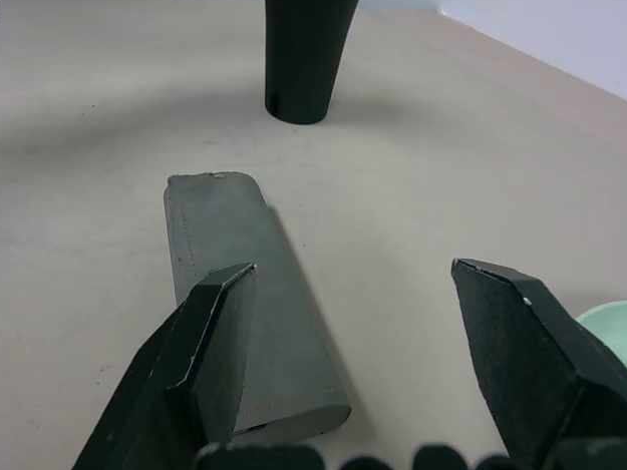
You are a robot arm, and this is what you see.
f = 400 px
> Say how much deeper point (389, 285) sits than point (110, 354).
approx. 2.1 in
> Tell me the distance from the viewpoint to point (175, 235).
approx. 7.6 in
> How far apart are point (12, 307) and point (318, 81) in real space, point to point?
approx. 9.8 in
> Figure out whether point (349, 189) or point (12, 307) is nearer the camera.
point (12, 307)
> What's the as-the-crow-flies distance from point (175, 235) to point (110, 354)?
approx. 2.4 in
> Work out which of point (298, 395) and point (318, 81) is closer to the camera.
point (298, 395)
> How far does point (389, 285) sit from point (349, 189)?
approx. 3.4 in
